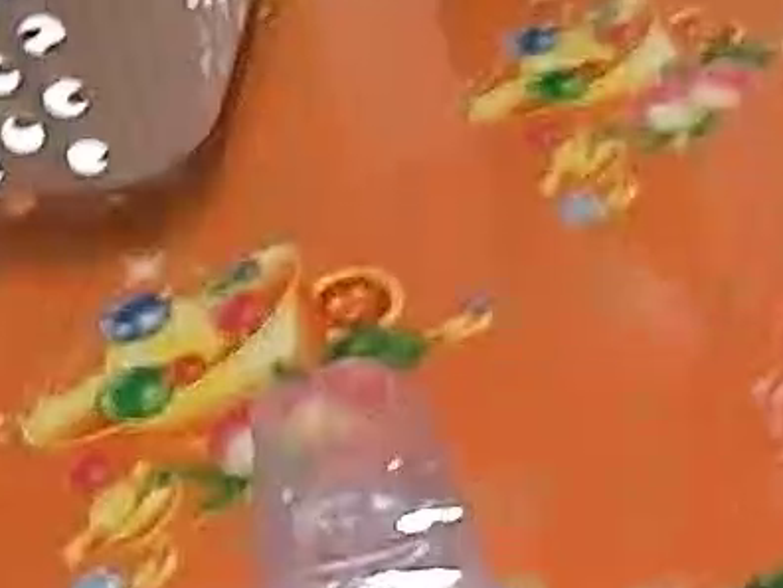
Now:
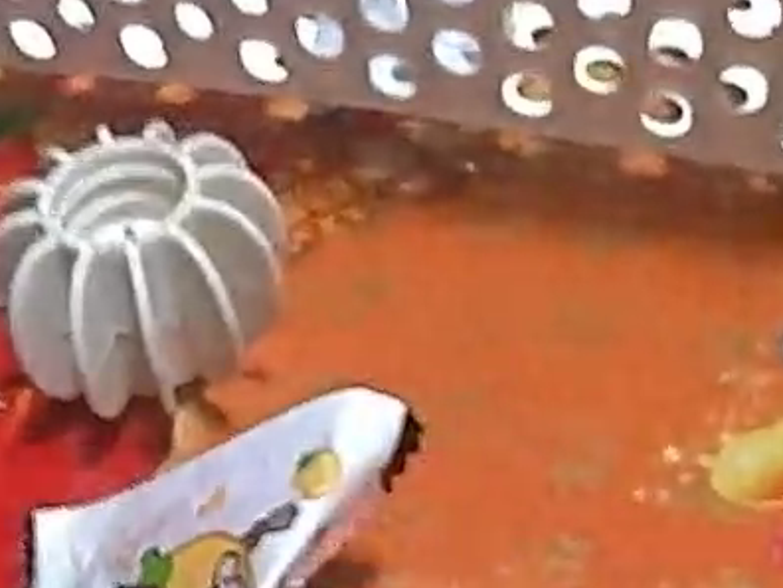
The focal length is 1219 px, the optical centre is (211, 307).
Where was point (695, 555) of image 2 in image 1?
[2, 493]
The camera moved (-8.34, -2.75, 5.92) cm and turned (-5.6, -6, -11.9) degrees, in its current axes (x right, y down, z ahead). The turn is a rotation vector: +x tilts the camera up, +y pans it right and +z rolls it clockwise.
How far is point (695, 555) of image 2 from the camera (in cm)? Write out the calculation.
Match in image 1: (2, 493)
Lens distortion: too large to triangulate
Estimated depth ≈ 15.3 cm
